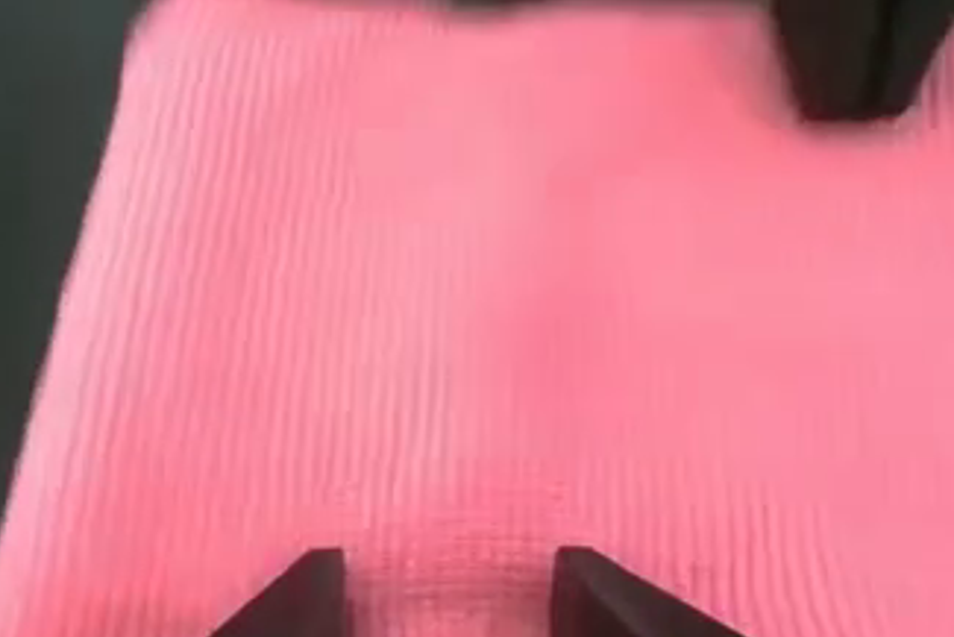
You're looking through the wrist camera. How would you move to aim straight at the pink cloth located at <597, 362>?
Right by 2 centimetres, up by 2 centimetres
